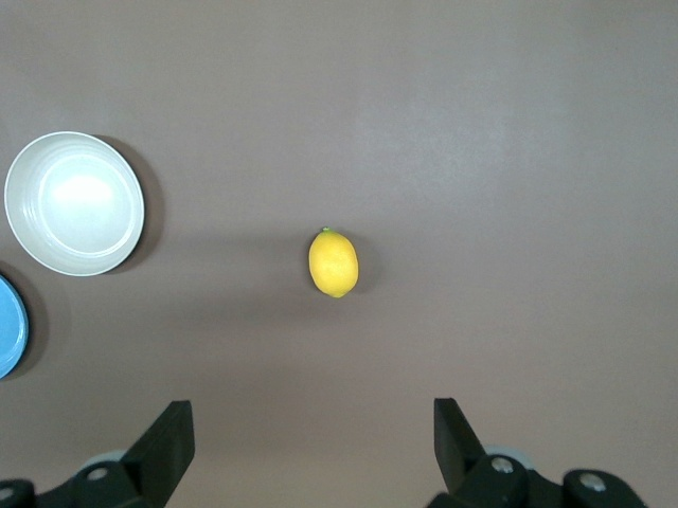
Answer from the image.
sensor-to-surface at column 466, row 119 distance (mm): 531
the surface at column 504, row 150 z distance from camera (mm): 533
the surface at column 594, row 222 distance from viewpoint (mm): 539
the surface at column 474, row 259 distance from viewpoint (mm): 558
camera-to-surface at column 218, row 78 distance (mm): 544
